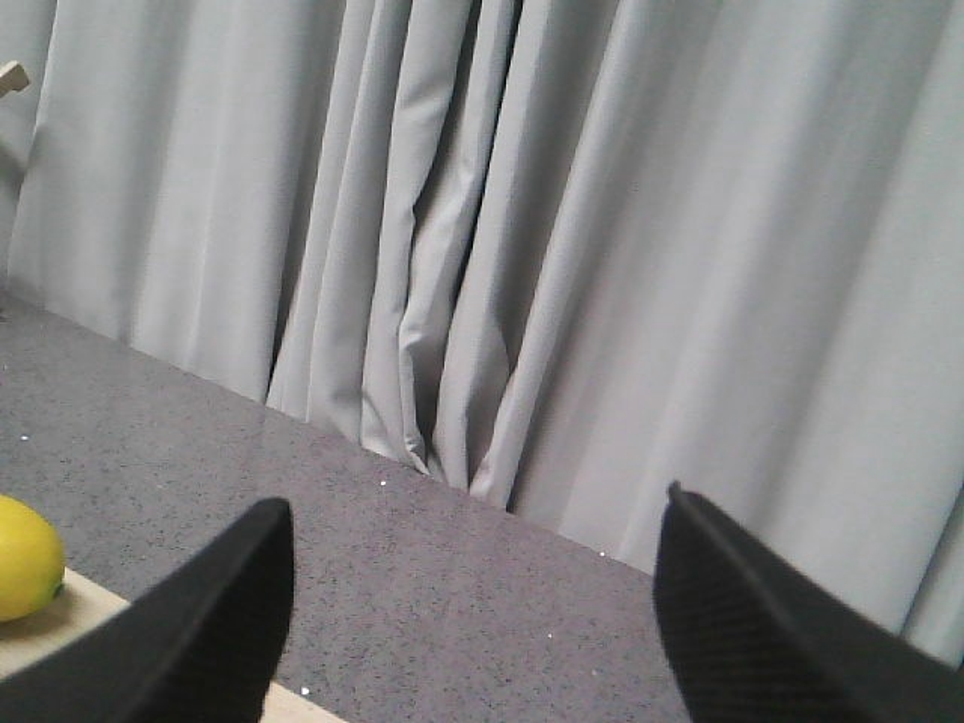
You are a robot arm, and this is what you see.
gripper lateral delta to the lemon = 237 mm to the left
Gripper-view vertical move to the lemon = down
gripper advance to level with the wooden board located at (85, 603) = 259 mm
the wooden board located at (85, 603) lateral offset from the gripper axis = 232 mm to the left
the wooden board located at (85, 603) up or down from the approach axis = down
